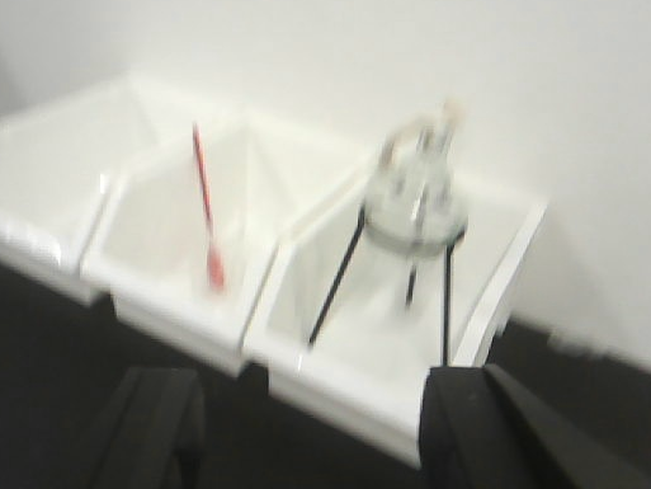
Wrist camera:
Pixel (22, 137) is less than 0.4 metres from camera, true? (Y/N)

N

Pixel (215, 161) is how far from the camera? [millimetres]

about 608 millimetres

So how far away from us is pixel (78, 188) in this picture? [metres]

about 0.662 metres

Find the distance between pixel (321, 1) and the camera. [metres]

about 0.560 metres

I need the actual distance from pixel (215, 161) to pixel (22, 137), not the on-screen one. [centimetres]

about 18.2 centimetres

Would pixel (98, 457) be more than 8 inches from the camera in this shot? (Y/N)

N

